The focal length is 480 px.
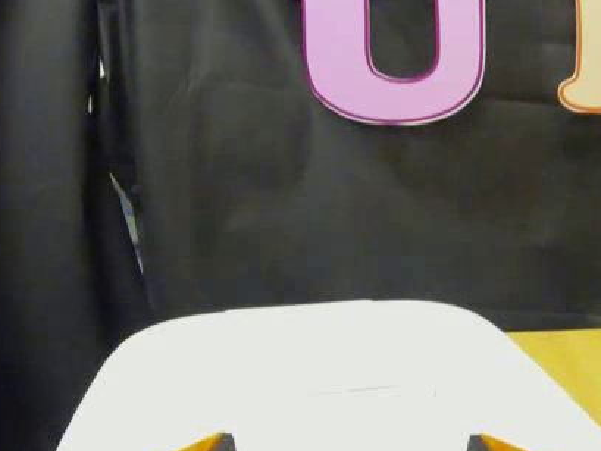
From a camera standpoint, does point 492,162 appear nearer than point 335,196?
Yes

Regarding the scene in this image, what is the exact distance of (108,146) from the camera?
0.628m

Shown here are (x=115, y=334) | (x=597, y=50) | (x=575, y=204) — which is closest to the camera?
(x=597, y=50)

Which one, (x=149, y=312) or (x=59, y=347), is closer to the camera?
(x=59, y=347)

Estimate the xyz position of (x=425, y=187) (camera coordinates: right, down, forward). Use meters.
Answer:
(0.168, -0.060, 0.619)

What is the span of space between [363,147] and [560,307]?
1.282 feet

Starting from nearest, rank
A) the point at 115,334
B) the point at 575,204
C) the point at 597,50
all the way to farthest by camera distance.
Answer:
1. the point at 597,50
2. the point at 575,204
3. the point at 115,334

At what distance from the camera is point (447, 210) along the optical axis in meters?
0.618

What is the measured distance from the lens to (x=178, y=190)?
0.647 metres

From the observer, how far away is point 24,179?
522mm

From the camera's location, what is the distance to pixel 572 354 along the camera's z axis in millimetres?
474

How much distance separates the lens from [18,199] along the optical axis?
1.698ft

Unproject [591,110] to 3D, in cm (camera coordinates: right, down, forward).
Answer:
(37.5, -17.9, 51.4)

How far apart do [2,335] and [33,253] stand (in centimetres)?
12.7

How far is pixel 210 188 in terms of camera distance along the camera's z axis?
0.653 m

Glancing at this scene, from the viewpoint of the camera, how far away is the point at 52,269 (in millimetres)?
561

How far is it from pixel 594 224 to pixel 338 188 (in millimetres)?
366

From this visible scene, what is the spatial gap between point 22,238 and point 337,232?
0.430m

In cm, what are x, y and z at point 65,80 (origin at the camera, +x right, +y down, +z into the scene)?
(-31.8, -22.3, 54.7)

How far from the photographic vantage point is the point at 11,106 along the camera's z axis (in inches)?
19.43

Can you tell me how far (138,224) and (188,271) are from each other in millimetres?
109

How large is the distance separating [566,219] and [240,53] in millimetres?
527
